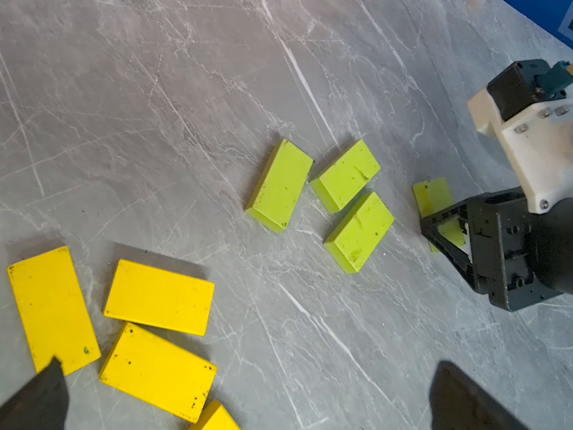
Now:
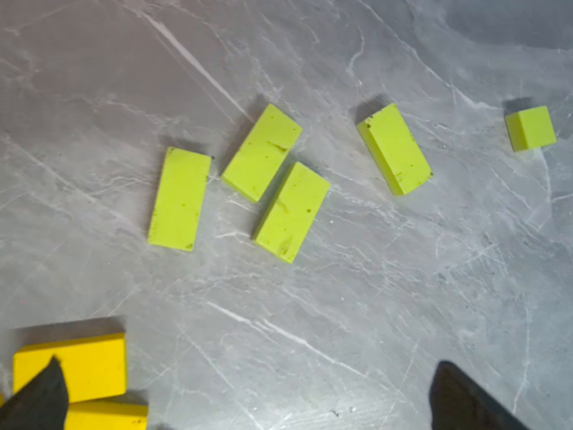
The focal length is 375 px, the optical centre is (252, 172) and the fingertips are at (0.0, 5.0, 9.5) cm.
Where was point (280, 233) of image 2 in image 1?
[353, 243]
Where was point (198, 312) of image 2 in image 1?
[270, 290]
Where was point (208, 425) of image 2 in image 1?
[256, 402]
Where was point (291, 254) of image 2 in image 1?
[359, 264]
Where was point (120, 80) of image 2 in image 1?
[252, 76]
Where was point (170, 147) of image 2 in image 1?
[284, 139]
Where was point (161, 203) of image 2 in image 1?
[268, 180]
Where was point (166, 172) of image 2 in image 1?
[277, 157]
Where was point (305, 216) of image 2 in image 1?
[373, 237]
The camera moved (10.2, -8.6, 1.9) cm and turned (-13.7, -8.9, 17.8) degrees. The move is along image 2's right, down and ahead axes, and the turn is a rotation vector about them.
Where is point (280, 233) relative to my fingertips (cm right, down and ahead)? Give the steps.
Same point in image 1: (353, 243)
Lens distortion: small
Without the rotation = (353, 243) rotated by (13.7, 8.9, -17.8) degrees = (421, 110)
Disparity in x = 421 − 280 = 141 px
Pixels from centre = 421 − 252 = 169 px
Depth = (focal length × move right − pixels from centre × move ahead) / disparity = (375 × 10.2 − 169 × 1.9) / 141 = (3825 − 321.1) / 141 = 3503.9 / 141 = 24.9 cm
Right of the camera ≈ 1.8 cm
Down from the camera ≈ 3.8 cm
Offset = (right, down, depth) − fingertips = (1.8, 3.8, 24.9) − (0.0, 5.0, 9.5) = (1.8, -1.2, 15.4) cm
Between the fingers? no
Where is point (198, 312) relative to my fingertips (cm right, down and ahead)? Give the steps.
Same point in image 1: (270, 290)
Lens distortion: small
Without the rotation = (270, 290) rotated by (13.7, 8.9, -17.8) degrees = (348, 180)
Disparity in x = 348 − 198 = 150 px
Pixels from centre = 348 − 252 = 96 px
Depth = (focal length × move right − pixels from centre × move ahead) / disparity = (375 × 10.2 − 96 × 1.9) / 150 = (3825 − 182.4) / 150 = 3642.6 / 150 = 24.3 cm
Right of the camera ≈ -3.5 cm
Down from the camera ≈ 8.6 cm
Offset = (right, down, depth) − fingertips = (-3.5, 8.6, 24.3) − (0.0, 5.0, 9.5) = (-3.5, 3.6, 14.8) cm
Between the fingers? no
